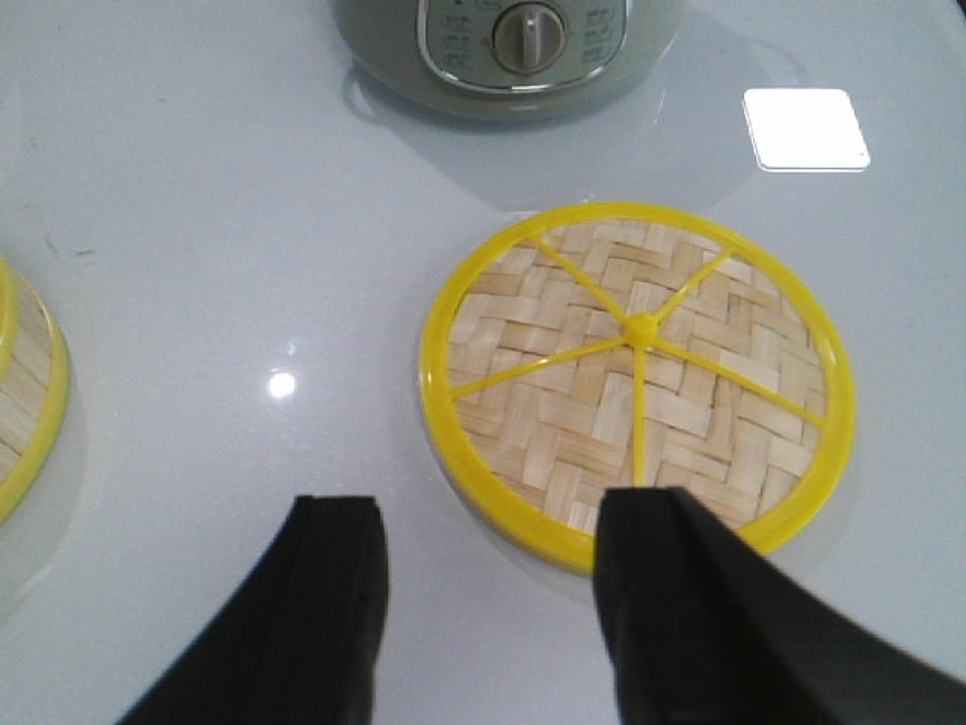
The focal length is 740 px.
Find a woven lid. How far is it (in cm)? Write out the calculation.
Pixel: (615, 343)
Opposite edges: (424, 407), (844, 358)
Size in the image = sqrt((844 - 424)**2 + (407 - 358)**2) = 423 px
Physical size ~ 21.9 cm
Distance from the camera = focal length * physical size / size in the image = 740 * 21.9 / 423 = 38.3 cm
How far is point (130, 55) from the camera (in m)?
0.544
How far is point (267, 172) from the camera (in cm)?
48.3
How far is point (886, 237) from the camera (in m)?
0.458
